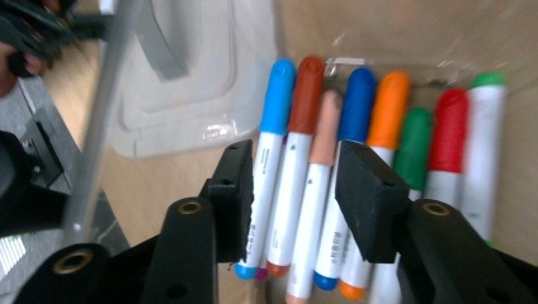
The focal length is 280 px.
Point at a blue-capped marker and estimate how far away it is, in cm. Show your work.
Position in the image: (273, 127)
Edge pixels: (246, 279), (285, 60)
Apparent size = √((285 − 246)² + (279 − 60)²) = 222 px
Actual size ≈ 13.5 cm
Depth = focal length × actual size / apparent size = 280 × 13.5 / 222 = 17.0 cm
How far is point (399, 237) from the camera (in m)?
0.07
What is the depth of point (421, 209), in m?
0.07
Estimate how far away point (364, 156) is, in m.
0.09
